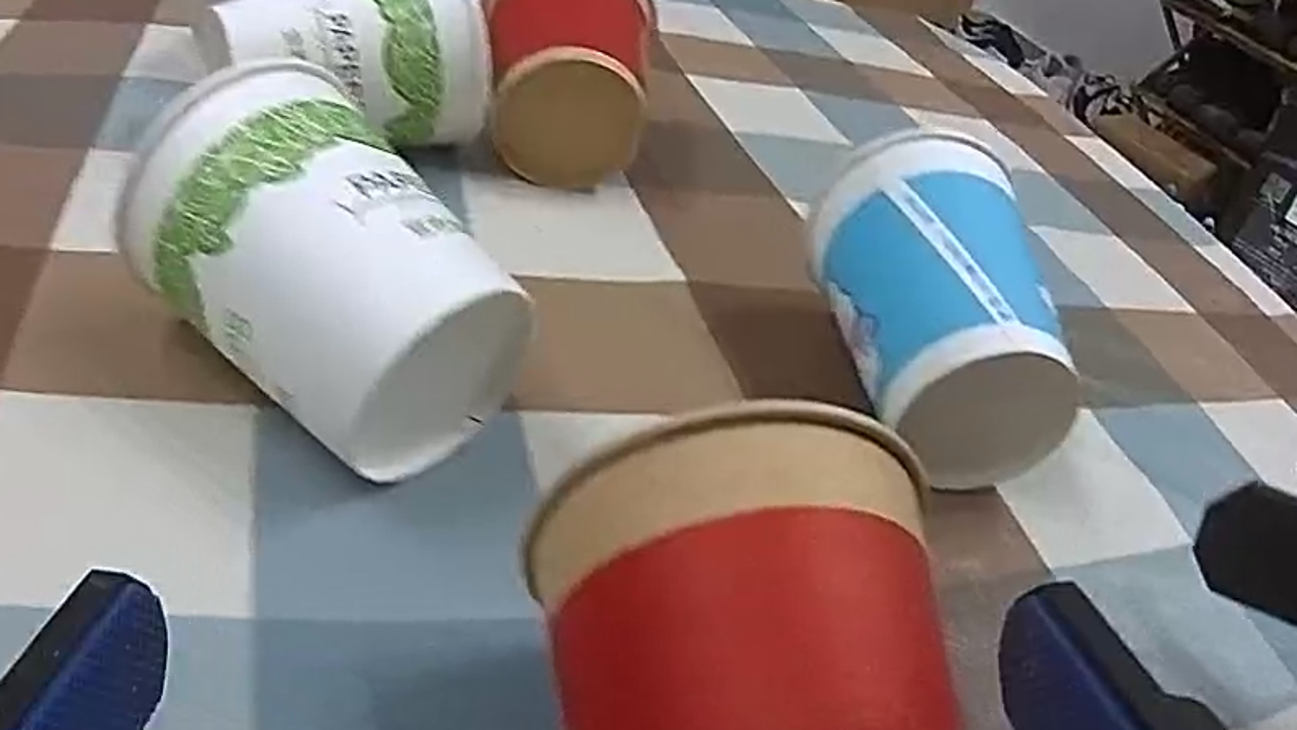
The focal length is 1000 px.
Which way does the red-banded kraft paper cup at x=729, y=574 slide in the picture if it's pulled toward the green-print cup at x=266, y=206, right or left?
Left
For a viewer looking at a mirror reflection of this photo, which item sits on the right-hand side, the green-print cup at x=266, y=206 or the red-banded kraft paper cup at x=729, y=574?
The green-print cup
If the red-banded kraft paper cup at x=729, y=574 were moved to exactly where the green-print cup at x=266, y=206 is, would it look bigger in the photo?
No
